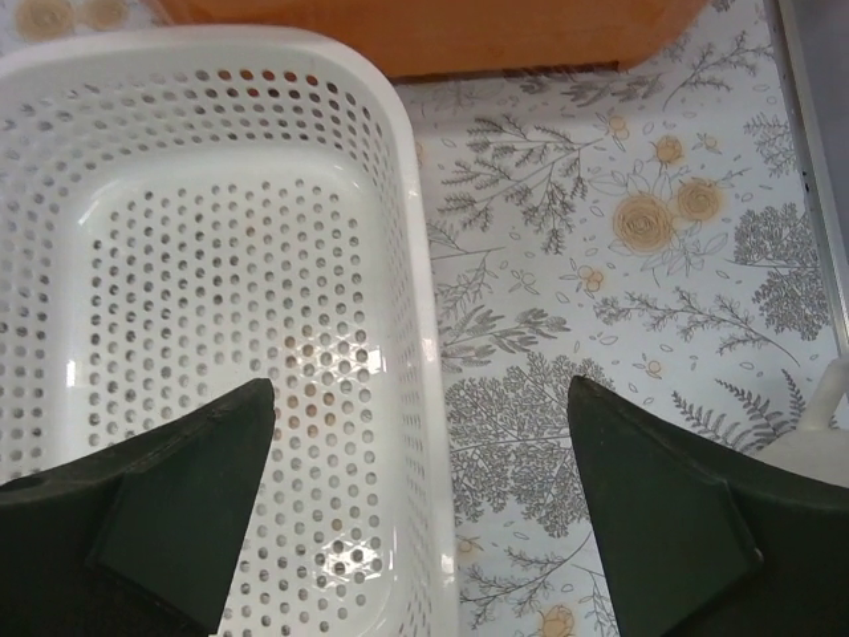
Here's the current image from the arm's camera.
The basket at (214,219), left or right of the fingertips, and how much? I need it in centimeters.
Roughly 13.2 centimeters left for the basket at (214,219).
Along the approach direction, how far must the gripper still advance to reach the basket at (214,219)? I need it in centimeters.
17.8 centimeters more.
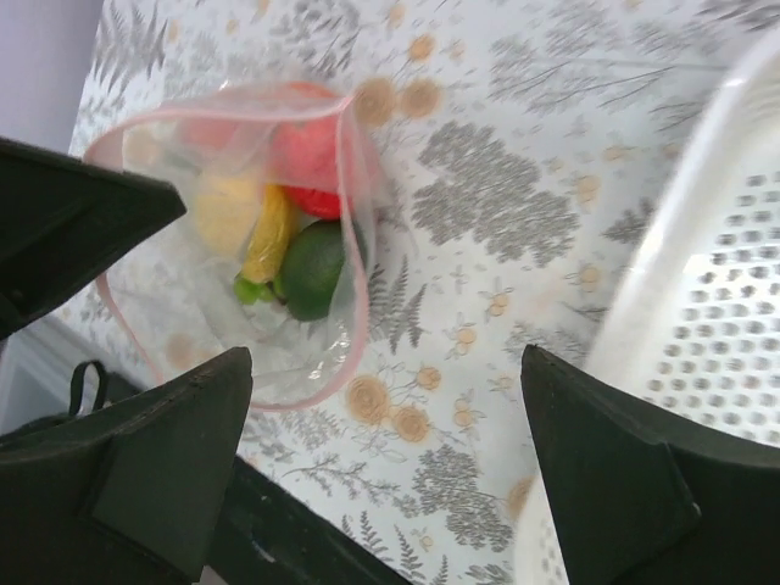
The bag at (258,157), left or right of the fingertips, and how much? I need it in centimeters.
Roughly 8.8 centimeters left for the bag at (258,157).
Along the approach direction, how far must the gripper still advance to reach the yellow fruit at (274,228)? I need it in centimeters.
16.4 centimeters more.
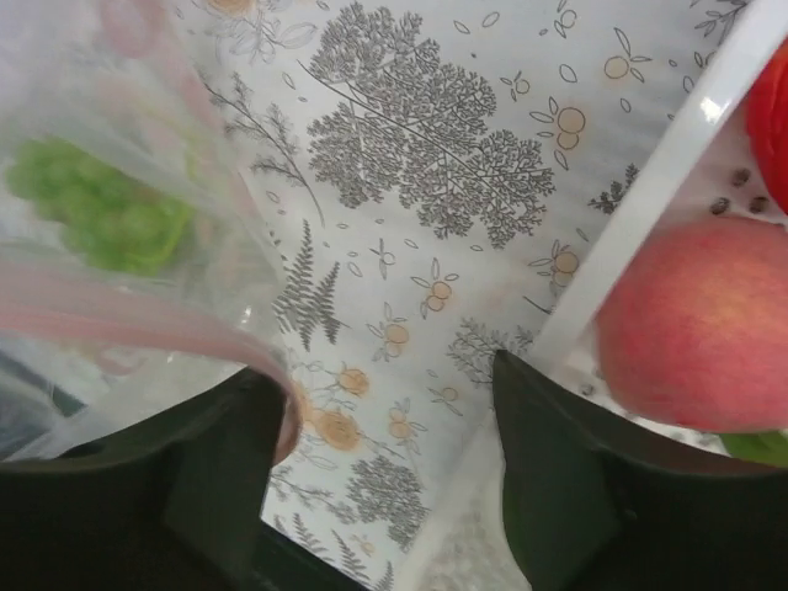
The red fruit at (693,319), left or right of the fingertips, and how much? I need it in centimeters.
Roughly 8.7 centimeters right for the red fruit at (693,319).
